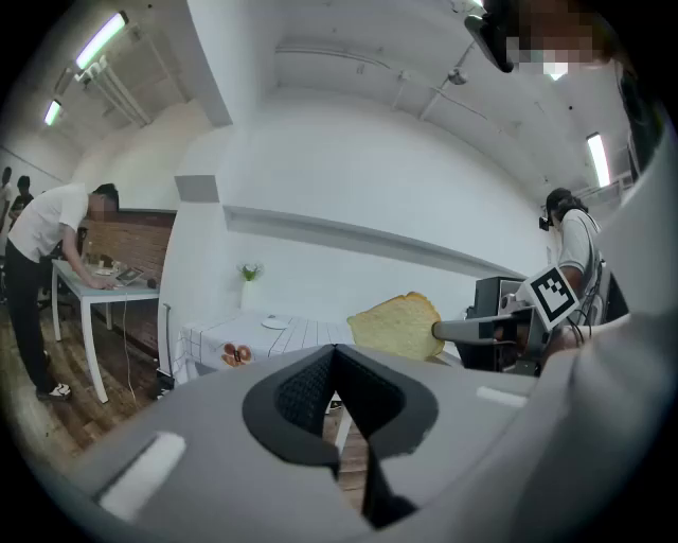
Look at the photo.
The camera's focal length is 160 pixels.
Q1. please estimate depth for the small white plate at <273, 323>
In inches, please.
A1. 33.9

Q2. quick check: the surface at <342, 286> or the surface at <241, 320> closer to cam?
A2. surface at <241, 320>

Q3. Is the surface at <311, 159> nearer the camera than the surface at <415, 265> is?
A3. yes

Q4. How far from the camera would you say the surface at <423, 335> is in inches?
A4. 7.9

Q5. How far does the camera sit from the surface at <420, 314> in inches?
A5. 8.2

Q6. What is the direct line distance between the small white plate at <273, 323> and the surface at <311, 159> in inches?
A6. 46.9

